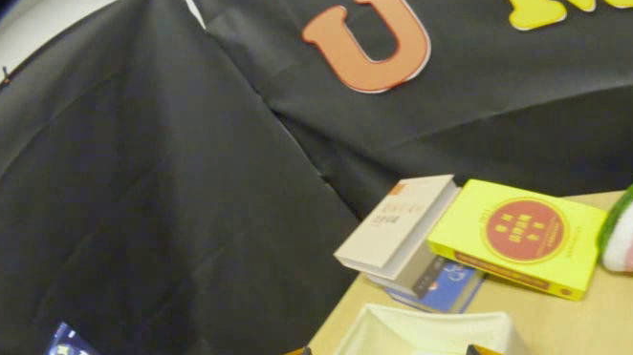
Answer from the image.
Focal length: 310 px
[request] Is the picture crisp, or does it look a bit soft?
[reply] A bit soft and grainy
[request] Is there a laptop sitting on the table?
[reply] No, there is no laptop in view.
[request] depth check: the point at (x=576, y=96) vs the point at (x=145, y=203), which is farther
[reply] I'd go with the point at (x=145, y=203).
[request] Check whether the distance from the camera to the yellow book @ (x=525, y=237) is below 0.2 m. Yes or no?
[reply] No.
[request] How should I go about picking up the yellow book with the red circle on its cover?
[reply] Grip it firmly by its edges and lift it gently so the books beside it don't get knocked over.
